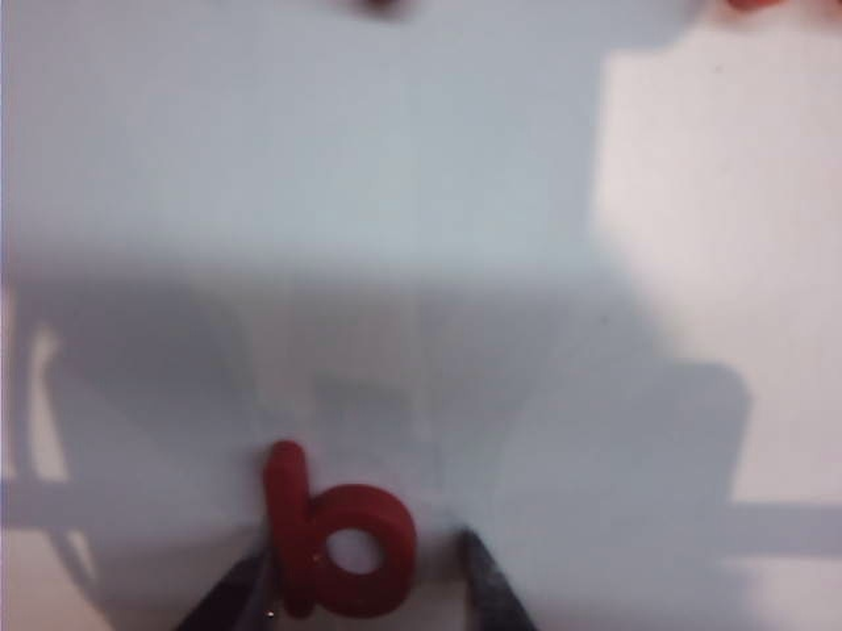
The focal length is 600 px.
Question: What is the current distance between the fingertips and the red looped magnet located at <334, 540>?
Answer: roughly 0.006 meters

